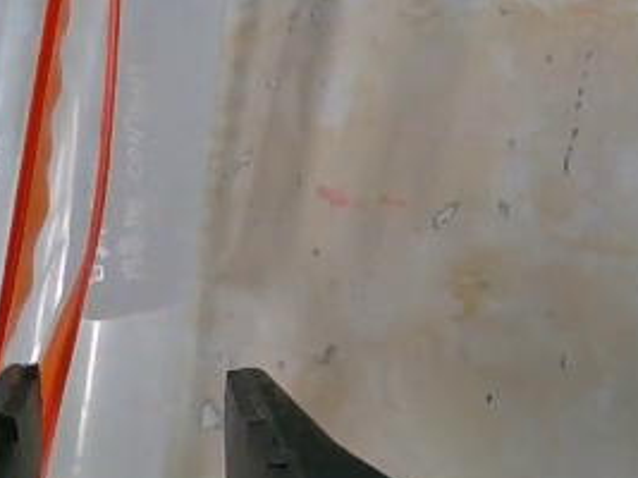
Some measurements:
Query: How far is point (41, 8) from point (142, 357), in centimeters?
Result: 12.6 cm
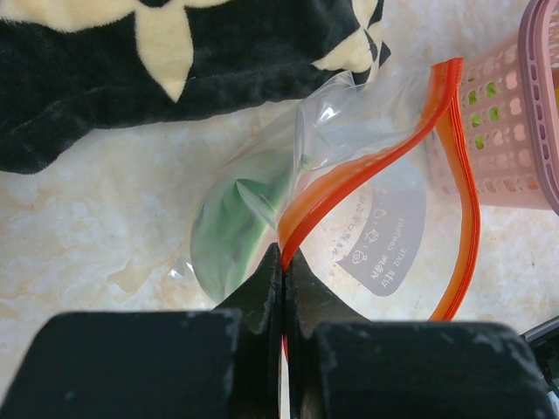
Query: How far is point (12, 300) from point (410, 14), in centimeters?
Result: 53.6 cm
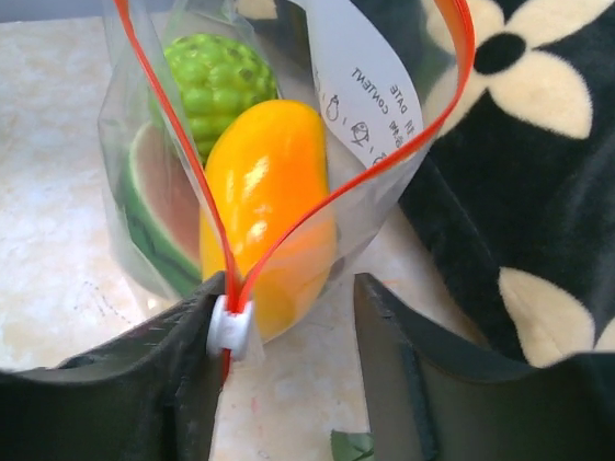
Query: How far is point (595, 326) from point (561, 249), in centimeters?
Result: 4.7 cm
